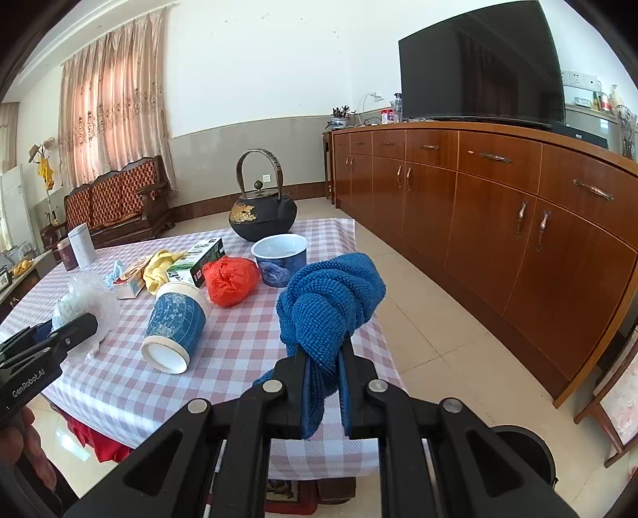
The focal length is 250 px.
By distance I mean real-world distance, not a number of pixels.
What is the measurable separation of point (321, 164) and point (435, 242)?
1941 millimetres

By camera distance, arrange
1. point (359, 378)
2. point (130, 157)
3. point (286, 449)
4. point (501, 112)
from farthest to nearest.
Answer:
point (130, 157) → point (501, 112) → point (286, 449) → point (359, 378)

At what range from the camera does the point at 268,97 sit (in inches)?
80.97

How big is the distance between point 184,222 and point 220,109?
130.4cm

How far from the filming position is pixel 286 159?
2446 mm

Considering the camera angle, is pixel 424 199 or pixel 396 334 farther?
pixel 424 199

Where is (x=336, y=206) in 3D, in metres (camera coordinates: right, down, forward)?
(0.137, -0.665, 2.329)

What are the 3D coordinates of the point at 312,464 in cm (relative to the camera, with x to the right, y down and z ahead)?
(-0.8, 15.2, 15.3)

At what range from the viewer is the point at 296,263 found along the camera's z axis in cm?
32.7

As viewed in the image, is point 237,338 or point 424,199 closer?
point 237,338

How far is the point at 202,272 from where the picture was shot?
36.2cm

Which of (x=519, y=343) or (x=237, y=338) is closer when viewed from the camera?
(x=237, y=338)

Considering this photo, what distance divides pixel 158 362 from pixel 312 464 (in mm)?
179

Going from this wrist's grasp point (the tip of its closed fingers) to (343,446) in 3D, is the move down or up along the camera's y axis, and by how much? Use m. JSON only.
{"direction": "down", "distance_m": 0.093}

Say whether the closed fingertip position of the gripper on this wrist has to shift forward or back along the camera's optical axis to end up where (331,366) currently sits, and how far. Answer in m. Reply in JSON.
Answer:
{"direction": "back", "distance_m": 0.035}

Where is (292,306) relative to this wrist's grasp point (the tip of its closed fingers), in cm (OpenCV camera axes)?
(-1.7, -1.9, 0.0)

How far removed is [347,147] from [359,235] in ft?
2.44

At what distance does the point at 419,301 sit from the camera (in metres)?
1.02

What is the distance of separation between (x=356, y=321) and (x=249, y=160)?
2.67 meters

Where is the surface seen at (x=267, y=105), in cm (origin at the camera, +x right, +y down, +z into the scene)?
(-57.9, -179.4, 210.5)

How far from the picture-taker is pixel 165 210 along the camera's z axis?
2.12m

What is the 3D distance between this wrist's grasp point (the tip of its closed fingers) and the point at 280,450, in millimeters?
106

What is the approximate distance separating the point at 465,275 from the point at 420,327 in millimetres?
297

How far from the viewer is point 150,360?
195 mm

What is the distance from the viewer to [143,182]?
6.330 ft

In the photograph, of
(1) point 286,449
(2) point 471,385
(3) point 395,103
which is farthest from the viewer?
(3) point 395,103

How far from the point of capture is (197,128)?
2.02m
